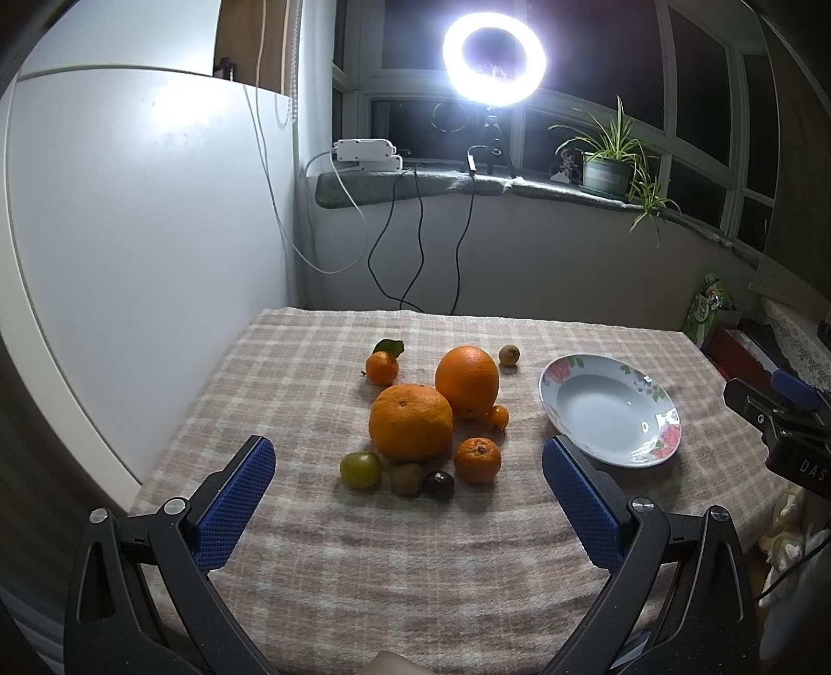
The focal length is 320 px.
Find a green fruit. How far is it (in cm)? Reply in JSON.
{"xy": [361, 469], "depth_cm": 24.0}
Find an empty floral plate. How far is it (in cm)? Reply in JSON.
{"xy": [609, 409], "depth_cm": 31.4}
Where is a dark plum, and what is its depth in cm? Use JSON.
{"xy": [438, 485], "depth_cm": 23.5}
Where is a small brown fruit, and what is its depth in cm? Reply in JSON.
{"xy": [508, 355], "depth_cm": 38.2}
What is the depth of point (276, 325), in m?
0.455
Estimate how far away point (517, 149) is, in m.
1.184
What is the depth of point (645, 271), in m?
0.704
